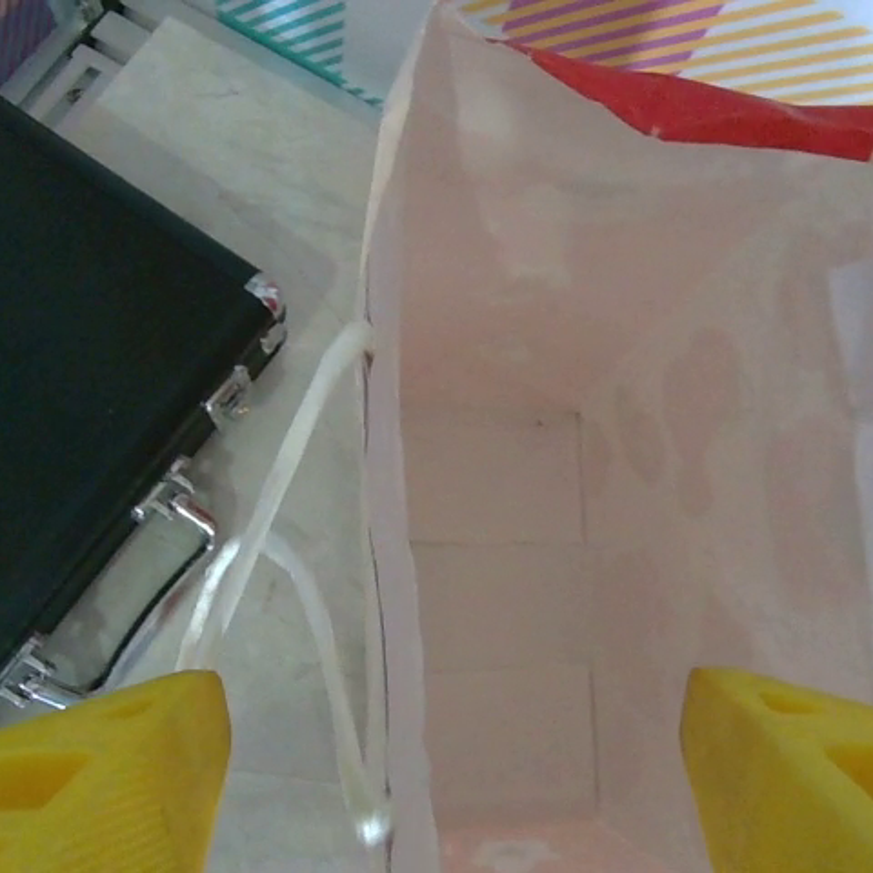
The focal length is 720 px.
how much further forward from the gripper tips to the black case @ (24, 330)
About 21.7 centimetres.

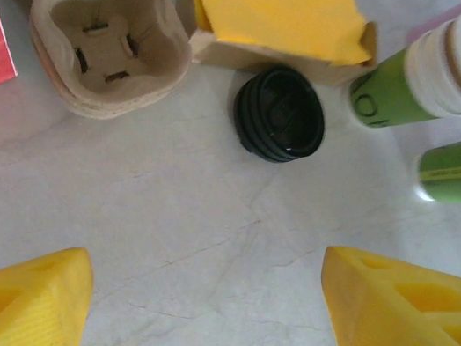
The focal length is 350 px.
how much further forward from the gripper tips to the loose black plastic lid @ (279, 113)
About 24.7 centimetres.

